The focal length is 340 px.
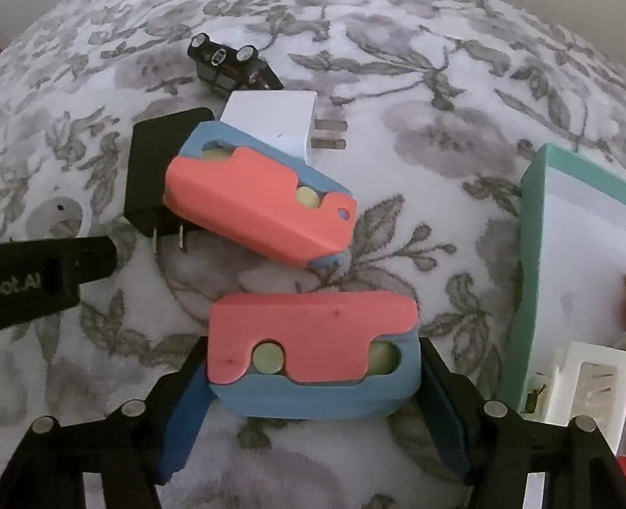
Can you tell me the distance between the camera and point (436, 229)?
0.141 metres

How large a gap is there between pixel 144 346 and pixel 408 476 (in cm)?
11.7

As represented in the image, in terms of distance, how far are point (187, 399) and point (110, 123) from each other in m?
0.192

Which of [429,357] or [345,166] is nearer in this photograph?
[429,357]

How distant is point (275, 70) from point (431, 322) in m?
0.174

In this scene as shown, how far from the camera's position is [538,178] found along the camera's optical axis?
0.393 ft

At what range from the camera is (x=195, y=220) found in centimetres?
11.0

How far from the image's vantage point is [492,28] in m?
0.219

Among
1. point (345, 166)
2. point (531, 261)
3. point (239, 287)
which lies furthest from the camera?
point (345, 166)

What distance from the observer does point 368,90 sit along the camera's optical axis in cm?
17.9

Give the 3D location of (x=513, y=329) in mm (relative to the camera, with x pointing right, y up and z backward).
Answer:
(78, -29, -112)

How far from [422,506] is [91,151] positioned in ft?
0.840

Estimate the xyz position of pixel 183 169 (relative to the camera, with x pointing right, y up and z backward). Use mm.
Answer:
(-42, 28, -102)

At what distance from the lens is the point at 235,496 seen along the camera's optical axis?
0.099m

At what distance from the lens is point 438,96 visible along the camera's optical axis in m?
0.175

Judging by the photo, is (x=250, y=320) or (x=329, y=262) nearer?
(x=250, y=320)

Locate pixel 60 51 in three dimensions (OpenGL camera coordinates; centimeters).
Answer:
(-30.5, 24.6, -26.3)

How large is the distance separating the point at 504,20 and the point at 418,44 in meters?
0.145

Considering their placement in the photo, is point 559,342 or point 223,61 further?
point 223,61

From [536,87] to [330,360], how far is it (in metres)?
0.225

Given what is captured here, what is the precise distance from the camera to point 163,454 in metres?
0.061

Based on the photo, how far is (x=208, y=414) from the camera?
11.3 centimetres

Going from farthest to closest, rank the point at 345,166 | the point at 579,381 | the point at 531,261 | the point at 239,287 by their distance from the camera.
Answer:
the point at 345,166, the point at 239,287, the point at 531,261, the point at 579,381
